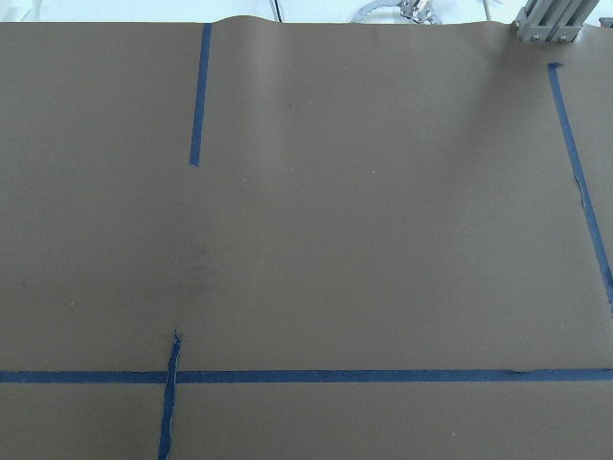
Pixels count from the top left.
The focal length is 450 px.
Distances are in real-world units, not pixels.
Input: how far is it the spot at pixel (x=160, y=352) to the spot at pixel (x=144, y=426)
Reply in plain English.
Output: The distance from the spot at pixel (x=160, y=352) to the spot at pixel (x=144, y=426) is 6cm.
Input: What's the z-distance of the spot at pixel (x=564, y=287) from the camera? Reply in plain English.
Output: The spot at pixel (x=564, y=287) is at a depth of 42cm.
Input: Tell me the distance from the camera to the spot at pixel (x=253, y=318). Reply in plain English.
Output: The spot at pixel (x=253, y=318) lies at roughly 40cm from the camera.
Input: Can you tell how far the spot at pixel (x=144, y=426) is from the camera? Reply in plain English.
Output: The depth of the spot at pixel (x=144, y=426) is 36cm.
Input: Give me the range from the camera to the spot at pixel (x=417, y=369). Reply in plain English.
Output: Seen from the camera, the spot at pixel (x=417, y=369) lies at a depth of 39cm.
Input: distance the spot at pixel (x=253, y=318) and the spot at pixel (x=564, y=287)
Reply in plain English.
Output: A straight line from the spot at pixel (x=253, y=318) to the spot at pixel (x=564, y=287) would be 29cm long.
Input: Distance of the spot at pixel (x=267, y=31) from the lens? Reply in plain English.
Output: The spot at pixel (x=267, y=31) sits 52cm from the camera.
